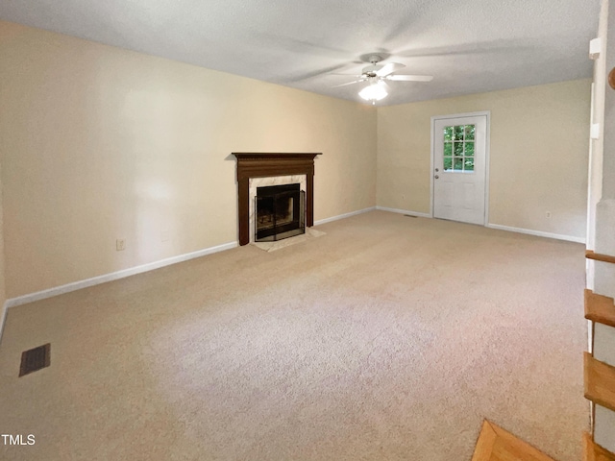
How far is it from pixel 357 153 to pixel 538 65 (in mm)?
3337

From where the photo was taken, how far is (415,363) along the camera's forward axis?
200cm

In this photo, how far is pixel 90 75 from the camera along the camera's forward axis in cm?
315

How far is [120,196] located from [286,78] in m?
2.70

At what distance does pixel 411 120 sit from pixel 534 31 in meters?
3.72

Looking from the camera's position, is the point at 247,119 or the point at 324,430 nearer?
the point at 324,430

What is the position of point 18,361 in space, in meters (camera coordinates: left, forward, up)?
(1.85, 2.07, -0.84)

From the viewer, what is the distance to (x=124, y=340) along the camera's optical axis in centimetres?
230

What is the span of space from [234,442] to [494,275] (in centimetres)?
312

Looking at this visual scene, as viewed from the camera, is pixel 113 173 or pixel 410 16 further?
pixel 113 173

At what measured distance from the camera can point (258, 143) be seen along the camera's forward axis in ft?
15.8

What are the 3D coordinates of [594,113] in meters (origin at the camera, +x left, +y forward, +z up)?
(-2.31, 2.61, 0.94)

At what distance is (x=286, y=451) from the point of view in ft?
4.58

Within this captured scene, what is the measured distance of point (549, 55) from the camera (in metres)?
3.56

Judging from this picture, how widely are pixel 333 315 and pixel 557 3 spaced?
2.87m

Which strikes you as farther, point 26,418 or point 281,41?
point 281,41

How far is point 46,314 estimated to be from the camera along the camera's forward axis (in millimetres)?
2717

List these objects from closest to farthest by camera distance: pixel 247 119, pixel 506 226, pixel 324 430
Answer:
pixel 324 430
pixel 247 119
pixel 506 226

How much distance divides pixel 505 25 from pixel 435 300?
2440 millimetres

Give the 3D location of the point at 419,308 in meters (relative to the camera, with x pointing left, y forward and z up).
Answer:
(-0.94, 2.72, -0.66)

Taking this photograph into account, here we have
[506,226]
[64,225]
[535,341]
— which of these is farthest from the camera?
[506,226]

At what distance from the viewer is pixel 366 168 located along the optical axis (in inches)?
277

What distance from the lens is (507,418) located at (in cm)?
156
